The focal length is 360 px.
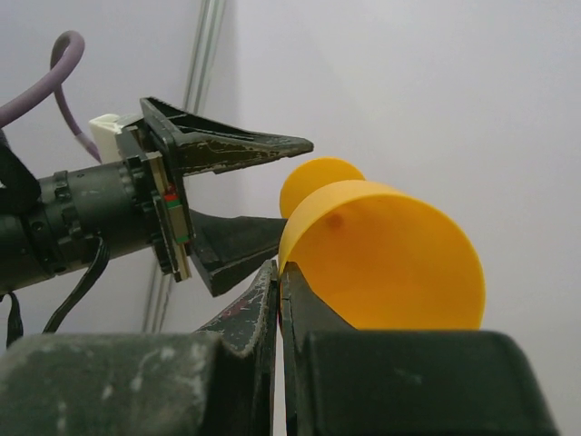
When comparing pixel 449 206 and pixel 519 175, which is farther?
pixel 449 206

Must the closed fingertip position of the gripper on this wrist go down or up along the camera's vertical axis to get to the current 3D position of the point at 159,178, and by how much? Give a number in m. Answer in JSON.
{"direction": "up", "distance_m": 0.041}

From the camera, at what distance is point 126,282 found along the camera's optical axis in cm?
75.6

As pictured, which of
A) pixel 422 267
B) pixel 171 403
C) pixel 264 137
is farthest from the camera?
pixel 264 137

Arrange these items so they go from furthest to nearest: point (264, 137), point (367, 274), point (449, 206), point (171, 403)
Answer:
point (449, 206) → point (264, 137) → point (367, 274) → point (171, 403)

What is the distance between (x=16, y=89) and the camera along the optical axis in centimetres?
52.6

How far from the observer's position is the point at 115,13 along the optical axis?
0.59 m

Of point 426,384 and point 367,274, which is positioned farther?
point 367,274

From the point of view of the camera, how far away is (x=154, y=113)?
20.4 centimetres

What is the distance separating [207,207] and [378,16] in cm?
44.8

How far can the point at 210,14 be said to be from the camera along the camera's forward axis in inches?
25.95

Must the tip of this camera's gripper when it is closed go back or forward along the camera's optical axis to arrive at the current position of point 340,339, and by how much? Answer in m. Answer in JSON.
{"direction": "back", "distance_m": 0.115}

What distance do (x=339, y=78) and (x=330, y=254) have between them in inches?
15.80

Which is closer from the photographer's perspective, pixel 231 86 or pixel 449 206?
pixel 449 206

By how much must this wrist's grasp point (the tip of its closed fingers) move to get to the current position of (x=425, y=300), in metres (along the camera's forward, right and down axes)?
(0.016, 0.066, 0.017)

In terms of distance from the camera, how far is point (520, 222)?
380 mm

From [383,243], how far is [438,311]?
0.138 ft

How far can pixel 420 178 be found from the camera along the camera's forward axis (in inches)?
17.64

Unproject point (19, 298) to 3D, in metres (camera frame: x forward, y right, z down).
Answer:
(0.617, -0.475, 0.136)

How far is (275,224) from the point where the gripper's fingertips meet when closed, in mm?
103

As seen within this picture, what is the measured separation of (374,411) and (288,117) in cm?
58.3

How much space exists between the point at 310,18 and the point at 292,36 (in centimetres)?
3.9

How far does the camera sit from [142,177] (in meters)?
0.18

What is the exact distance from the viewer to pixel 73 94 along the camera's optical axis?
1.904 feet

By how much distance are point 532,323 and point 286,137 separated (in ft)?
1.13

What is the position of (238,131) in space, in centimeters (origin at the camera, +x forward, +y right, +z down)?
(21.8, -3.2, -5.5)

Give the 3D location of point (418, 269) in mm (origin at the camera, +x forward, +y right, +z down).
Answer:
(169, 61, 23)
